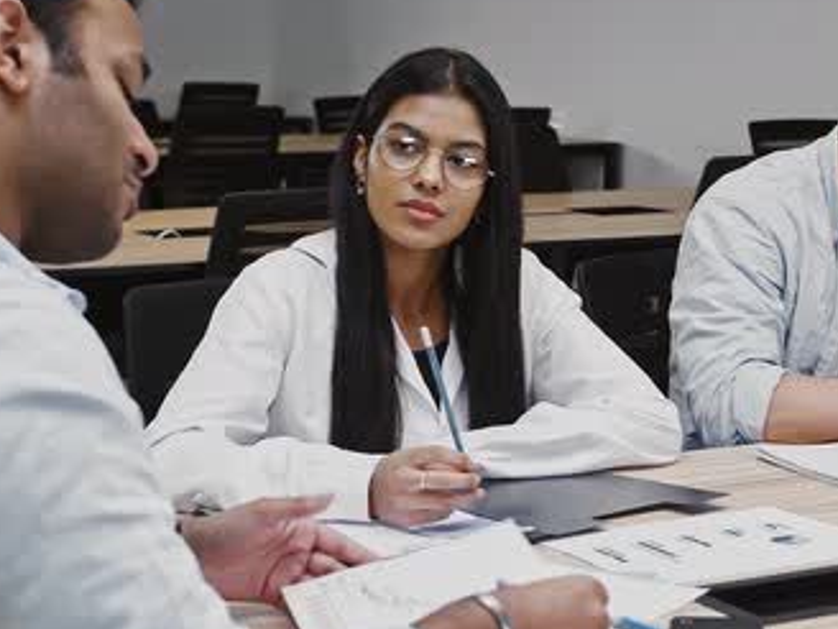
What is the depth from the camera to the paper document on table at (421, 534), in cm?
172.5
